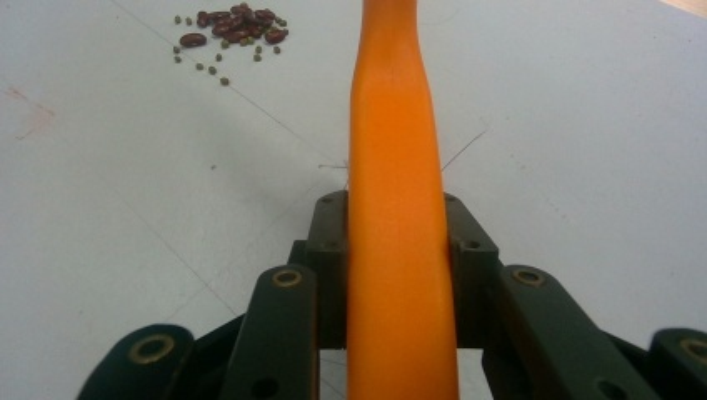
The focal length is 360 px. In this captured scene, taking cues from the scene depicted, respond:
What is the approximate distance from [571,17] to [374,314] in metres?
0.316

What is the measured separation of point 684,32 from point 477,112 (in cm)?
19.7

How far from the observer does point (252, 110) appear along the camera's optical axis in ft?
0.736

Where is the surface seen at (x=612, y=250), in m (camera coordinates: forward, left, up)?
(0.187, -0.135, -0.027)

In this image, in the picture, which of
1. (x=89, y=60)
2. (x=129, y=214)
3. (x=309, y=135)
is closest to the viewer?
(x=129, y=214)

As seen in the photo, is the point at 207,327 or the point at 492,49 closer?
the point at 207,327

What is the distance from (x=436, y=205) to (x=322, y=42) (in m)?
0.210

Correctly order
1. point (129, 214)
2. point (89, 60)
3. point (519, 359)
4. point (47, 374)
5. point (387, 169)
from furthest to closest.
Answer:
point (89, 60), point (129, 214), point (47, 374), point (387, 169), point (519, 359)

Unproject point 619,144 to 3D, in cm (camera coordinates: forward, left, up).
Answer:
(22.2, -16.5, 3.4)

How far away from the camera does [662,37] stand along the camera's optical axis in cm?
27.5

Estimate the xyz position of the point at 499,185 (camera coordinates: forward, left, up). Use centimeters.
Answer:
(20.4, -8.3, 0.8)

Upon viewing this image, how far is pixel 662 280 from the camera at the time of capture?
180 mm

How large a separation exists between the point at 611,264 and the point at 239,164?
0.204 meters

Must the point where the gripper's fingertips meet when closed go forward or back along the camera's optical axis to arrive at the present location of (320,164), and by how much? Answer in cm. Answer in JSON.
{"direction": "forward", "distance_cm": 9.4}

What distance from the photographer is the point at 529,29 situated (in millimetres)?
275

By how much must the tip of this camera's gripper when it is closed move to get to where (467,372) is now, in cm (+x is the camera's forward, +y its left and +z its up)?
(4.7, -4.2, -7.0)

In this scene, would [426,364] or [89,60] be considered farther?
[89,60]

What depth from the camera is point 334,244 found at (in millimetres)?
80

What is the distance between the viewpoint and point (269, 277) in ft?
0.236

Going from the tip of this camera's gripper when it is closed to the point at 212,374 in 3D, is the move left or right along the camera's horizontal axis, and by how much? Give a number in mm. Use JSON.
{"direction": "left", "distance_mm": 33}

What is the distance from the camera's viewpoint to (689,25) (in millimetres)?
282

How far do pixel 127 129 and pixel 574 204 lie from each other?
0.261m

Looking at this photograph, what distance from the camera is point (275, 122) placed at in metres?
0.220

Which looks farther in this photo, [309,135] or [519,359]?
[309,135]

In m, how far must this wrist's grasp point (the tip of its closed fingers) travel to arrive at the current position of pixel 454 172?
0.110

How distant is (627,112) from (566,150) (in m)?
0.061

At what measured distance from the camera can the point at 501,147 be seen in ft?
0.715
